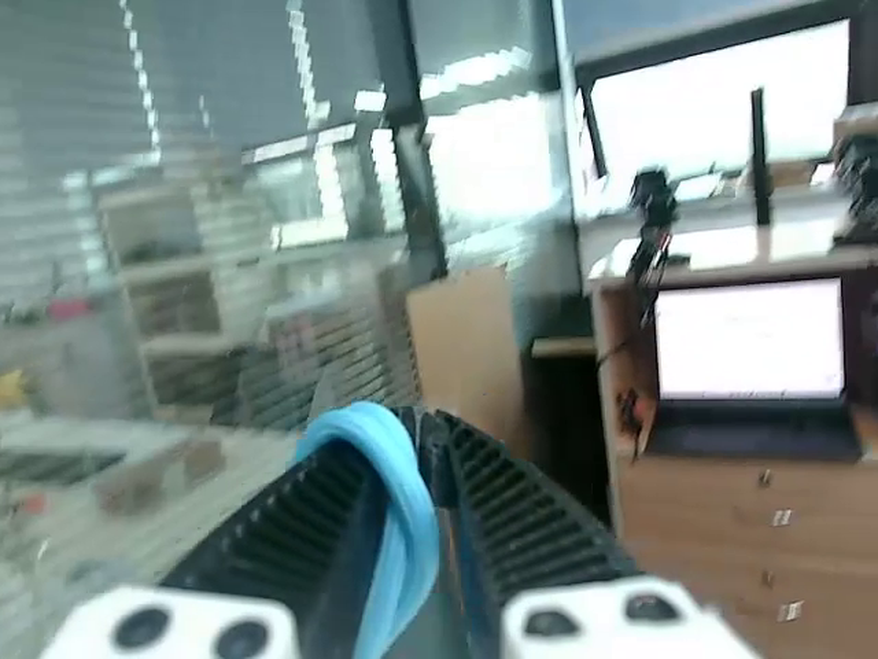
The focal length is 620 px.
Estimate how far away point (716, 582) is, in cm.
135.7
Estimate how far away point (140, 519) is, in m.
0.801
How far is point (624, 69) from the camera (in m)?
2.380
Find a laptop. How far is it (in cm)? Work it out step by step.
Position in the image: (746, 343)
Opposite edges: (753, 284), (753, 456)
Apparent span = 456 − 284 = 172 px
Physical span ≈ 39.2 cm
Distance from the camera = focal length × physical span / apparent span = 620 × 39.2 / 172 = 141.3 cm
